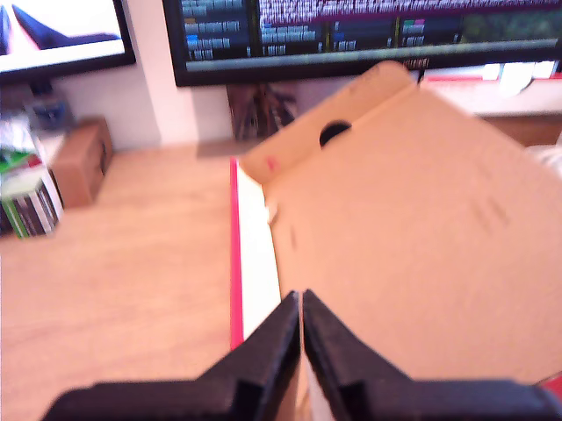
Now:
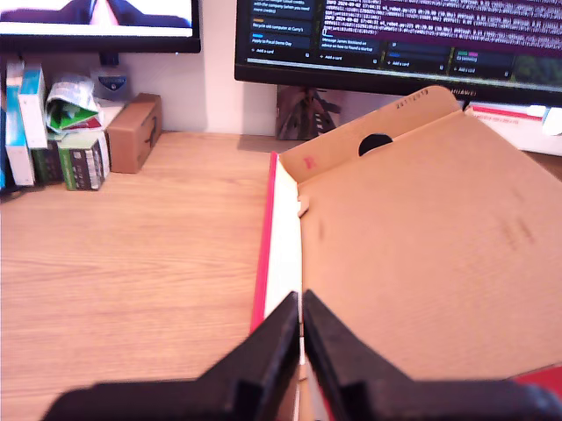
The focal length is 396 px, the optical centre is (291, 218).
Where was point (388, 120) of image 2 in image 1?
[344, 105]
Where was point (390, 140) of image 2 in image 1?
[349, 126]
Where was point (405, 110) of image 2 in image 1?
[359, 93]
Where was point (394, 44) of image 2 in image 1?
[337, 23]
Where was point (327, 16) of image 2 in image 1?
[261, 4]
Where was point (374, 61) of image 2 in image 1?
[320, 45]
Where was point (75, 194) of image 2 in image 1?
[27, 244]
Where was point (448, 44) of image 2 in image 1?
[392, 15]
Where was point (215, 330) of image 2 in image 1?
[197, 369]
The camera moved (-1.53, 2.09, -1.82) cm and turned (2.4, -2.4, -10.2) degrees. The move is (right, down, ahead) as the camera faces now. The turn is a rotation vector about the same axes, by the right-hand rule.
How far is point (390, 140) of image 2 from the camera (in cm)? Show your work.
Match in image 1: (349, 126)
Lens distortion: small
With the camera's turn undone = (349, 126) rotated by (-2.4, 2.4, 10.2) degrees = (379, 156)
Parallax in y = 156 − 140 = 16 px
Pixels from centre = 156 − 218 = -62 px
Depth = (focal length × move down − pixels from centre × move ahead) / parallax = (396 × 2.09 − (-62) × (-1.82)) / 16 = (827.64 − 112.84) / 16 = 714.8 / 16 = 44.7 cm
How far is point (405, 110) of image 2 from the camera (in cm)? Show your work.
Match in image 1: (359, 93)
Lens distortion: small
With the camera's turn undone = (359, 93) rotated by (-2.4, 2.4, 10.2) degrees = (395, 125)
Parallax in y = 125 − 110 = 15 px
Pixels from centre = 125 − 218 = -93 px
Depth = (focal length × move down − pixels from centre × move ahead) / parallax = (396 × 2.09 − (-93) × (-1.82)) / 15 = (827.64 − 169.26) / 15 = 658.38 / 15 = 43.9 cm
